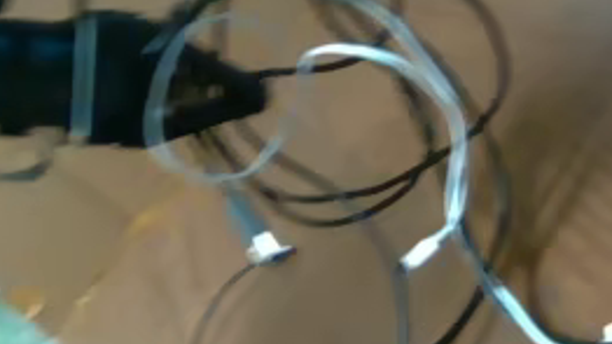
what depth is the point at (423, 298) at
roughly 46.2 cm
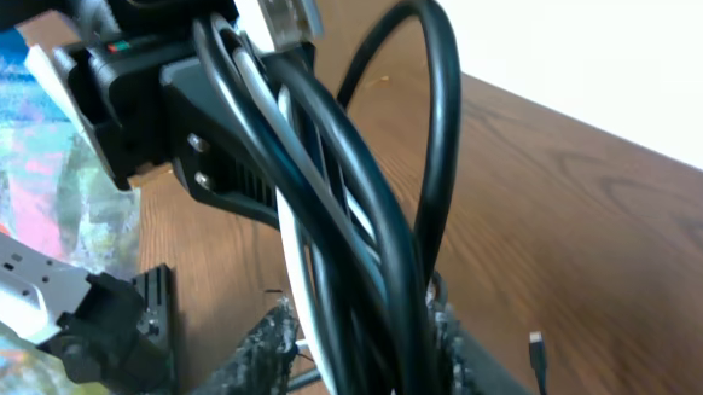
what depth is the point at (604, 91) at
roughly 62.0 cm
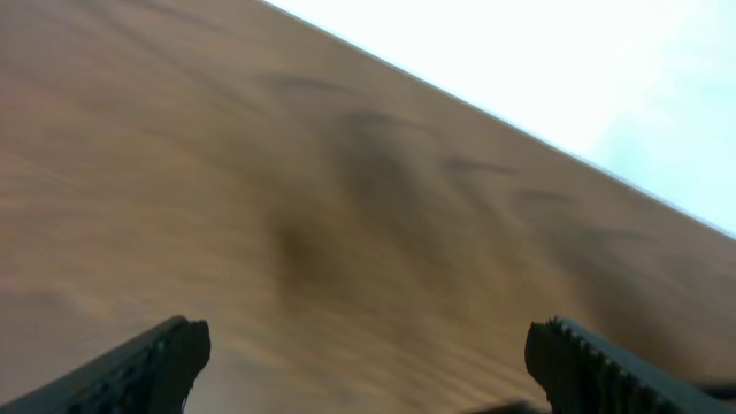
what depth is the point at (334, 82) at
roughly 40.2 cm
